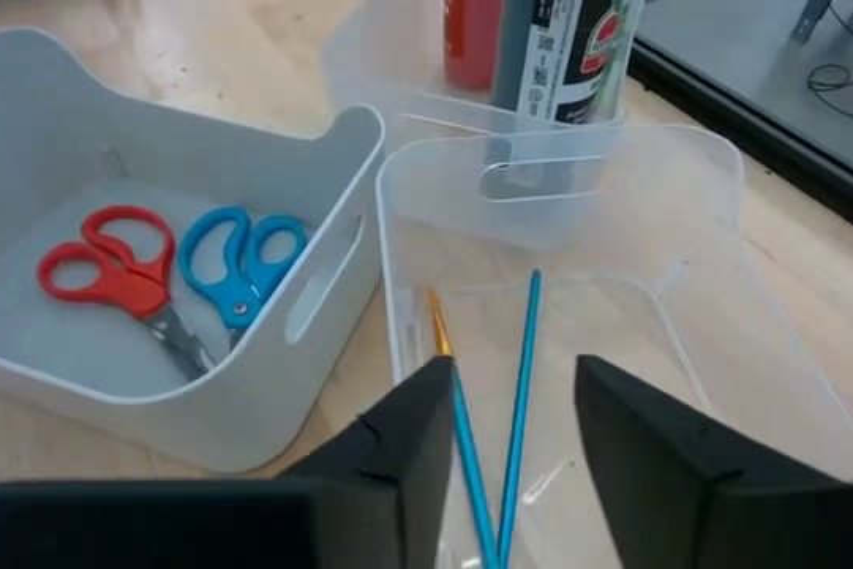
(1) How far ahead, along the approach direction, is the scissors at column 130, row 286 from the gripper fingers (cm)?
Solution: 12.0 cm
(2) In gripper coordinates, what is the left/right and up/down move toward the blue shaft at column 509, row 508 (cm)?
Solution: right by 0.6 cm and down by 8.4 cm
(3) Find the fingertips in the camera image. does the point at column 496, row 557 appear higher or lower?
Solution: lower
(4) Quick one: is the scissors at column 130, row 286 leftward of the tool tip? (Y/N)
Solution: Y
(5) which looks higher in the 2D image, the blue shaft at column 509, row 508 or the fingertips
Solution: the fingertips
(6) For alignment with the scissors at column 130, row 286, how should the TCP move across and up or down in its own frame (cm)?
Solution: left by 16.2 cm and down by 2.5 cm
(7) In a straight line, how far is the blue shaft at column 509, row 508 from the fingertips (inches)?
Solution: 3.9 in
